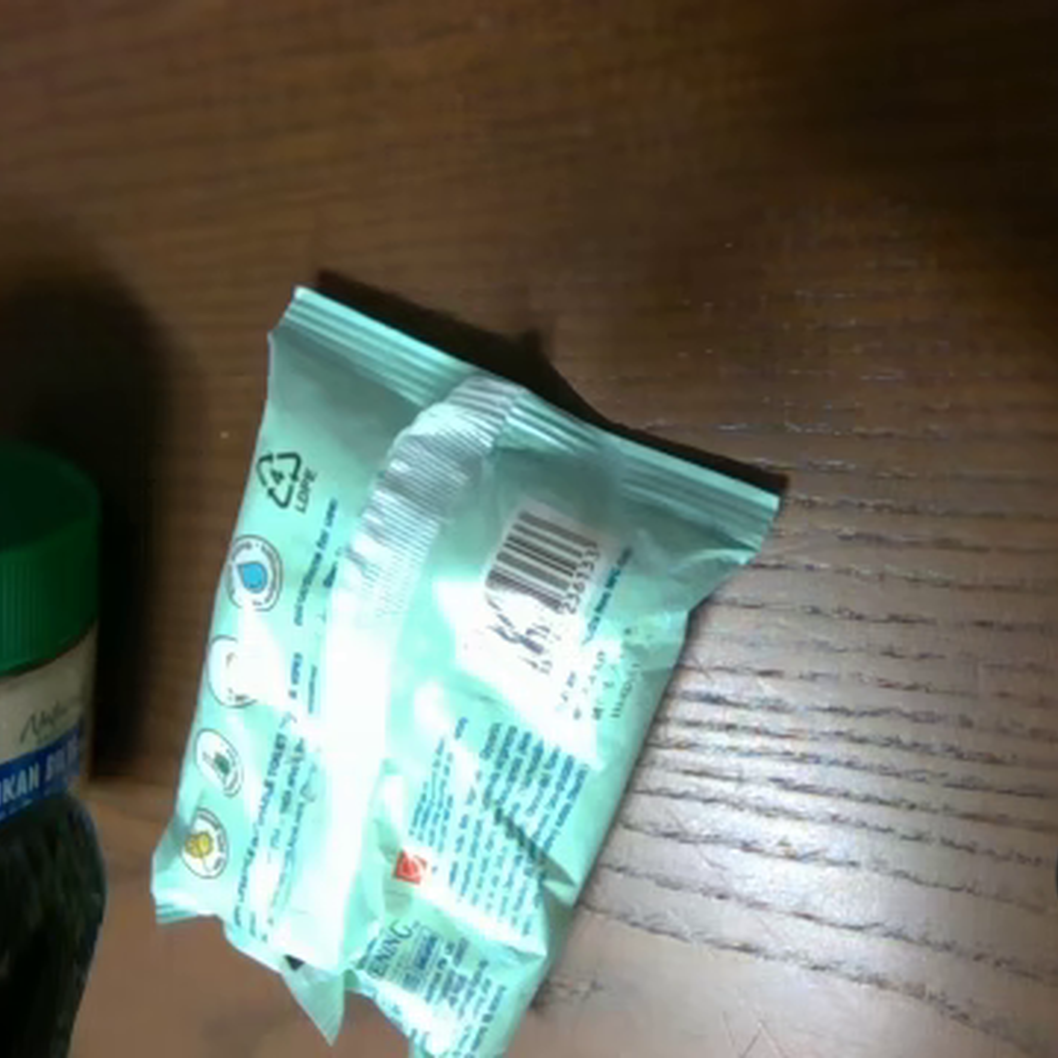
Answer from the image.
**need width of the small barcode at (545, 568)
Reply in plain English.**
Maybe 0.014 m.

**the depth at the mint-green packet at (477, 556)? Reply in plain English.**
0.143 m.

